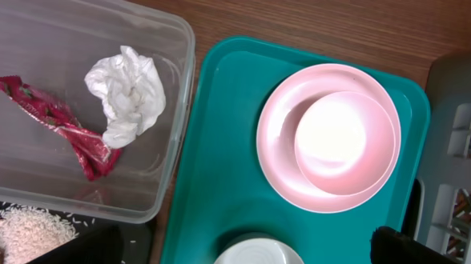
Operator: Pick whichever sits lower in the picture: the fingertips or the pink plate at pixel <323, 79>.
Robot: In the picture, the fingertips appear lower than the pink plate at pixel <323, 79>.
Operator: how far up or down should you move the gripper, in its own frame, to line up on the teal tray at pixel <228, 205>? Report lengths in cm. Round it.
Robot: Go 15 cm down.
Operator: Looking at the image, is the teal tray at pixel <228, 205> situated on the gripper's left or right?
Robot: I'd say left.
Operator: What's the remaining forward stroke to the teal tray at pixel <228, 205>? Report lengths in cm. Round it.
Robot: About 20 cm.
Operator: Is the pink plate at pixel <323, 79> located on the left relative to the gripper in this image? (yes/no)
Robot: No.
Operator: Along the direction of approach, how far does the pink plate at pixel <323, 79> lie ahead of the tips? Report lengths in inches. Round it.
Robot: That'd be 10 in.
